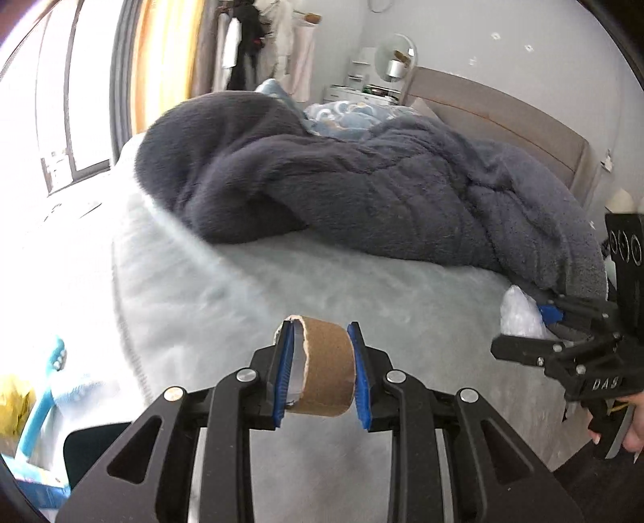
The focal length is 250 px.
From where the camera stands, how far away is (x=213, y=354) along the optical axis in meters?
0.16

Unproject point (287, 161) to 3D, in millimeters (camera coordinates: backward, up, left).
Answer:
(-225, 103, 32)

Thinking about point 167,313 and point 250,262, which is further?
point 250,262

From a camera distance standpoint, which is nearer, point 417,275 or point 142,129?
point 417,275

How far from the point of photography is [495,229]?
0.31 metres

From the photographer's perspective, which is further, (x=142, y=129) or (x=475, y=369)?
(x=142, y=129)

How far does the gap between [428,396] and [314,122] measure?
29.45 inches

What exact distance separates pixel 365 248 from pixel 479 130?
1728 millimetres

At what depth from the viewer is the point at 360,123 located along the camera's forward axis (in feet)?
1.99

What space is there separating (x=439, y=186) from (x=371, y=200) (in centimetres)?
12.3

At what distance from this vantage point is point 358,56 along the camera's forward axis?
181.3cm

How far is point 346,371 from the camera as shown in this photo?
0.09 metres

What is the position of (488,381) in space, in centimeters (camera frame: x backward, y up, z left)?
(-17.3, -10.8, -15.7)

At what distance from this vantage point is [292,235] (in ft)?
1.05

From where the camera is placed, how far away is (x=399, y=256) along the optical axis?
0.31m

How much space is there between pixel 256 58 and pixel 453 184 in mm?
1790

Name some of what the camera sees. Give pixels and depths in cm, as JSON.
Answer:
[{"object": "bubble wrap", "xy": [519, 316], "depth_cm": 12.7}, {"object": "pale grey bed sheet", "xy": [242, 298], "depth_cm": 21.0}, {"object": "brown cardboard tape core", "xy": [328, 368], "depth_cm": 8.6}, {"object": "headboard", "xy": [503, 121], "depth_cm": 113.6}, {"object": "thick dark grey fleece blanket", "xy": [382, 193], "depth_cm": 30.0}]

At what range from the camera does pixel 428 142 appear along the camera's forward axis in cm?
37.8
